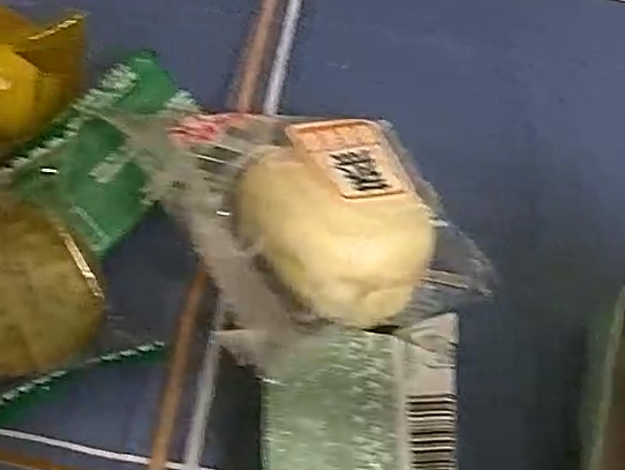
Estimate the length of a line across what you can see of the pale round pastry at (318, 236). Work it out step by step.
True span ≈ 5.2 cm
Endpoints: (237, 206), (424, 276)
Apparent span = √((424 - 237)² + (276 - 206)²) = 200 px
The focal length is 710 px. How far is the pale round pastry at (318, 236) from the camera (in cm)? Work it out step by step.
Distance from the camera = focal length × true span / apparent span = 710 × 5.2 / 200 = 18.5 cm
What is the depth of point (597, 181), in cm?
22.8
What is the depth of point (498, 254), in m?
0.22
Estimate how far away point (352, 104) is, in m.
0.24
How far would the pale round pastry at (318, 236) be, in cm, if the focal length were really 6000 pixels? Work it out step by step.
Distance from the camera = focal length × true span / apparent span = 6000 × 5.2 / 200 = 156.0 cm
